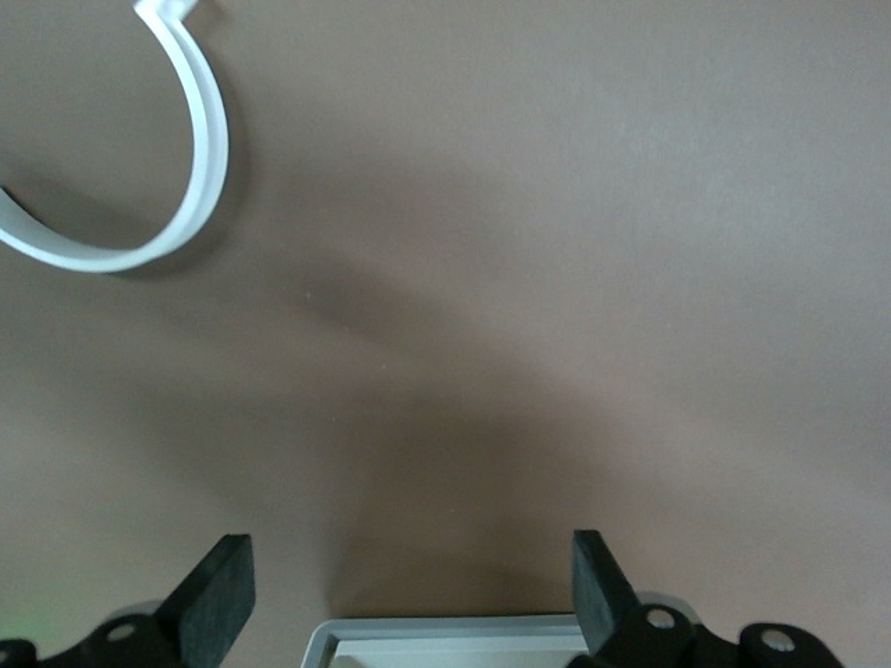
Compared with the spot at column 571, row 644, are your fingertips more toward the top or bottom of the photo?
The fingertips are closer to the top edge than the spot at column 571, row 644.

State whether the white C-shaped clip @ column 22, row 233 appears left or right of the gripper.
Hmm, left.

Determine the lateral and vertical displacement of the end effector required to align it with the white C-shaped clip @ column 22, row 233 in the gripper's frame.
It's 9.3 inches left and 4.4 inches up.

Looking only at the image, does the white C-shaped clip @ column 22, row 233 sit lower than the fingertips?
No.

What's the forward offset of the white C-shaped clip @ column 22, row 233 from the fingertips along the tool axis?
Roughly 6.0 inches.

